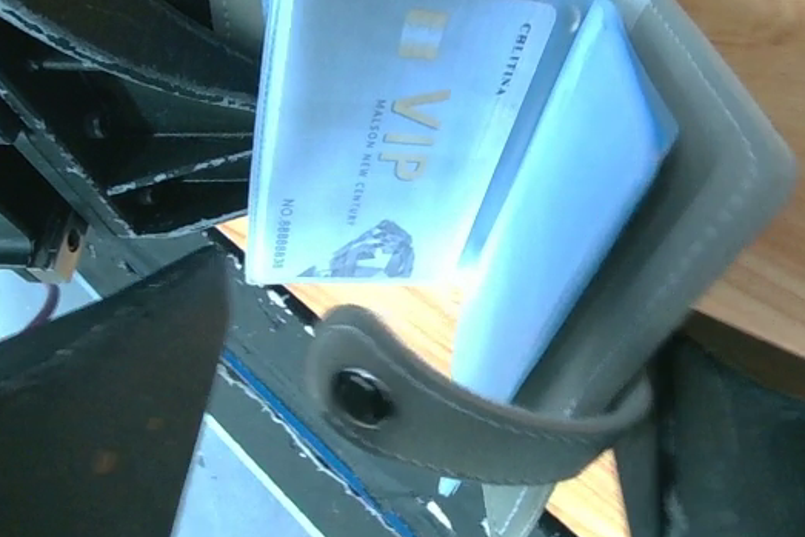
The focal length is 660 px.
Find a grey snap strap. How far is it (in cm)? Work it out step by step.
Pixel: (391, 403)
Edge pixels: (307, 366), (609, 444)
Span in pixels = √((609 − 307)² + (444 − 366)²) = 312 px
Actual span ≈ 4.2 cm
Distance = focal length × actual span / span in pixels = 660 × 4.2 / 312 = 8.9 cm
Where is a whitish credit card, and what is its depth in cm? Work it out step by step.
Pixel: (399, 60)
Edge pixels: (257, 120), (499, 156)
Span in pixels = √((499 − 257)² + (156 − 120)²) = 245 px
Actual span ≈ 5.1 cm
Distance = focal length × actual span / span in pixels = 660 × 5.1 / 245 = 13.7 cm
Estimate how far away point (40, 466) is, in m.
0.079
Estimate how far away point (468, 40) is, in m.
0.127
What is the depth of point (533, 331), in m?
0.119
